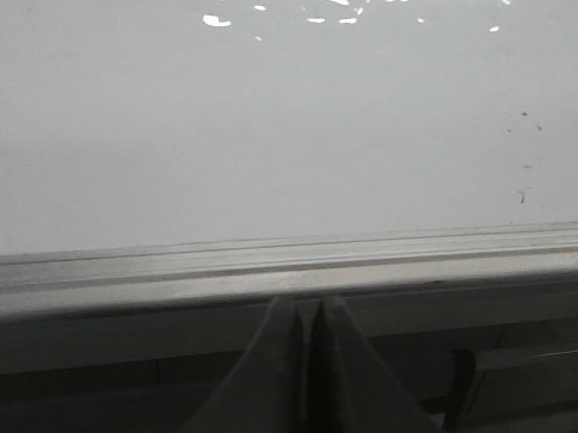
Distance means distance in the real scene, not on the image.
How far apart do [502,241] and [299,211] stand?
0.077 m

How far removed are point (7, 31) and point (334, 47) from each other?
0.355 ft

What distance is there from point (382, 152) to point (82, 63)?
4.18 inches

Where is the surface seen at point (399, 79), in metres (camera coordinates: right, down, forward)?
(0.041, -0.051, 0.213)

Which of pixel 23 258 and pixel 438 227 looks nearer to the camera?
pixel 23 258

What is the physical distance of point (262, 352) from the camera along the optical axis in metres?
0.091

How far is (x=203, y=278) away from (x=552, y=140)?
5.57 inches

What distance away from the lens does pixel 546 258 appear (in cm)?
21.8

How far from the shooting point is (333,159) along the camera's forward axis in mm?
207

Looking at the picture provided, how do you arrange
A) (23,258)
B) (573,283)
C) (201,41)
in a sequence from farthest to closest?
(573,283), (201,41), (23,258)

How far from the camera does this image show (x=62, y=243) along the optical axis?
189mm

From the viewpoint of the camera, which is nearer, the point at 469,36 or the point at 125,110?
the point at 125,110

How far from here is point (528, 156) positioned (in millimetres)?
221

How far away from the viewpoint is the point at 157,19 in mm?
198

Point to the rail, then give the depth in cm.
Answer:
(286,266), 19.7 cm

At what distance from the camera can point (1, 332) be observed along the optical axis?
178 mm

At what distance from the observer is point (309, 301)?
196 millimetres

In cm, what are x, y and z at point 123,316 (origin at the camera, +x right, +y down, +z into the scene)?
(-5.0, 3.0, 18.4)
